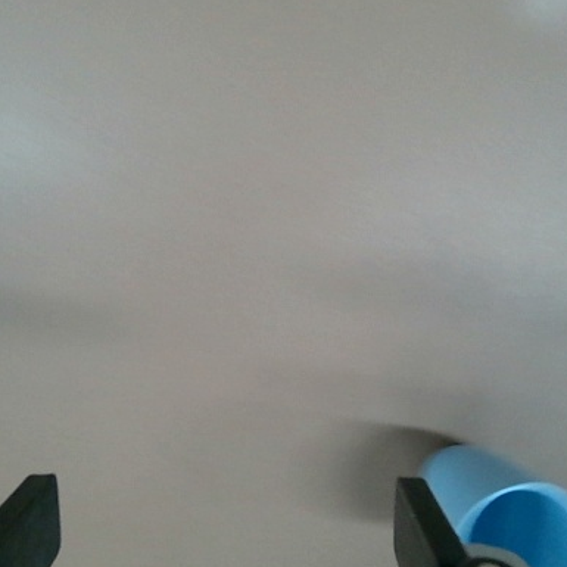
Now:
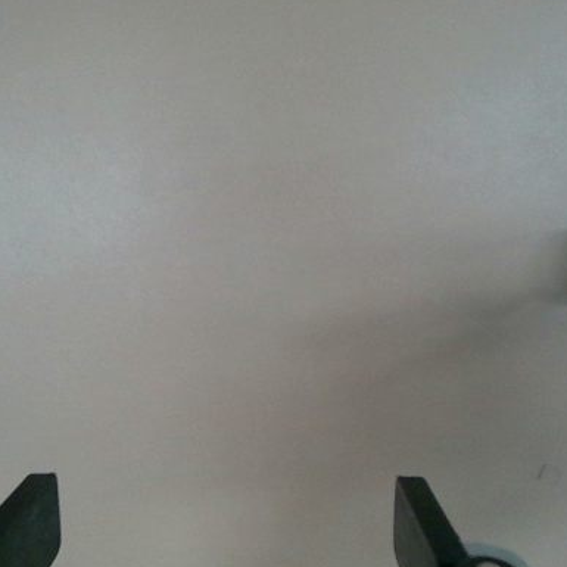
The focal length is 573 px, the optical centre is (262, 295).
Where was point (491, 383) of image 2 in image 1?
out of view
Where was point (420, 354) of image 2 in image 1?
[119, 532]
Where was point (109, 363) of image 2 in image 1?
out of view
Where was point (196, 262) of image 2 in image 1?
out of view
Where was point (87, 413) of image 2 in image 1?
out of view
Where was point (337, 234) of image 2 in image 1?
[47, 333]
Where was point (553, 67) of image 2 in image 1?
[425, 205]
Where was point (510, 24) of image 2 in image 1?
[384, 124]
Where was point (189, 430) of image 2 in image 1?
out of view
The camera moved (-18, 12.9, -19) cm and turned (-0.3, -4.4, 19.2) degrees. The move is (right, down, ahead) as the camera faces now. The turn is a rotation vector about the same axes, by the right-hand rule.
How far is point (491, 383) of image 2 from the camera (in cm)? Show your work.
In image 1: out of view, so can't triangulate
Depth: about 62.2 cm
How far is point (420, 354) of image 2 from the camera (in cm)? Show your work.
In image 1: (119, 532)
Lens distortion: small
Without the rotation = (119, 532) rotated by (0.3, 4.4, -19.2) degrees = (248, 552)
Parallax in y = 552 - 354 = 198 px
Pixels from centre = 552 - 295 = 257 px
Depth = (focal length * move down - pixels from centre * move ahead) / parallax = (573 * 12.9 - 257 * (-19)) / 198 = (7391.7 - (-4883)) / 198 = 12274.7 / 198 = 62.0 cm
